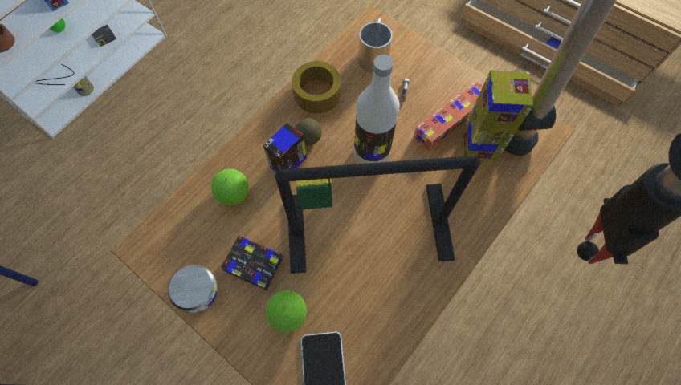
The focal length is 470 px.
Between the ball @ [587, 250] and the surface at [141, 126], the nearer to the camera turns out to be the ball @ [587, 250].
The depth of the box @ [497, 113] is 84 cm.
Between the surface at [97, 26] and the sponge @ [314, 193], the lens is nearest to the sponge @ [314, 193].
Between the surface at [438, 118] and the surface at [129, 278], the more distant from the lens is the surface at [129, 278].
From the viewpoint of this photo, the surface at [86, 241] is 186 cm away.
